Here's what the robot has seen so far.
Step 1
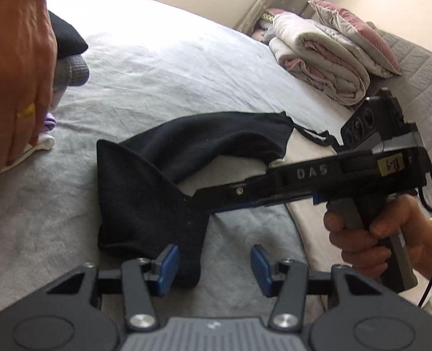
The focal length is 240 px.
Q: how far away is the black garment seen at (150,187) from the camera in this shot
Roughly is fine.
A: ~0.20 metres
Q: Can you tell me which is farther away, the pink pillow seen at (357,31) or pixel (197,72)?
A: The pink pillow seen at (357,31)
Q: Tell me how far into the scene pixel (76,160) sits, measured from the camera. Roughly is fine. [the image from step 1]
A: ~0.20 metres
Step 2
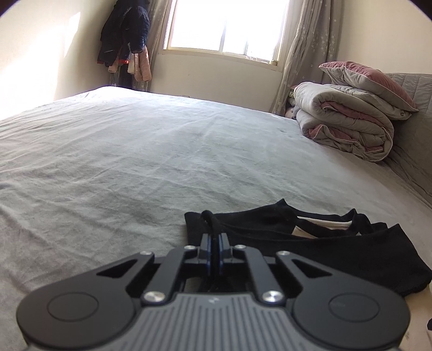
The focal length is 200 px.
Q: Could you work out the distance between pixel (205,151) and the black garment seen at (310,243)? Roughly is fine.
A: ~0.31 metres
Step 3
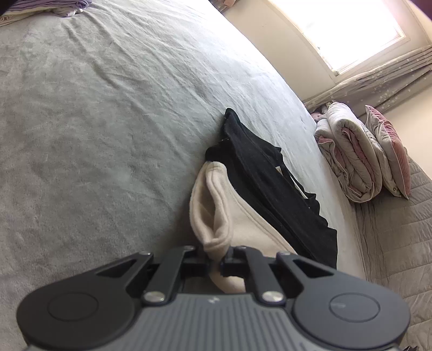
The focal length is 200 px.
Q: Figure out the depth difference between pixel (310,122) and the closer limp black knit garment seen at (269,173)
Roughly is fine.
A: ~0.75 metres
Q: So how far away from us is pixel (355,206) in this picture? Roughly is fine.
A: ~0.99 metres
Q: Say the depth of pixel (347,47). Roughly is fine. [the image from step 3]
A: ~1.59 metres
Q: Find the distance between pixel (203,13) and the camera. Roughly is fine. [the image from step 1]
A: ~2.07 metres
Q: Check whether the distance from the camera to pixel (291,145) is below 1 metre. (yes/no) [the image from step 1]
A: Yes
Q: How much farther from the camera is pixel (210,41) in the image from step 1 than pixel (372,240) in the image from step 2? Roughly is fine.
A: 0.55 metres
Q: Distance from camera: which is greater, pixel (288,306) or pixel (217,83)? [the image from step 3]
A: Pixel (217,83)
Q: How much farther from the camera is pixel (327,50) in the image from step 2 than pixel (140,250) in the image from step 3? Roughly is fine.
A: 1.50 metres
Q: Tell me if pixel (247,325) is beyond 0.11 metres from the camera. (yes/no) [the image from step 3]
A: No
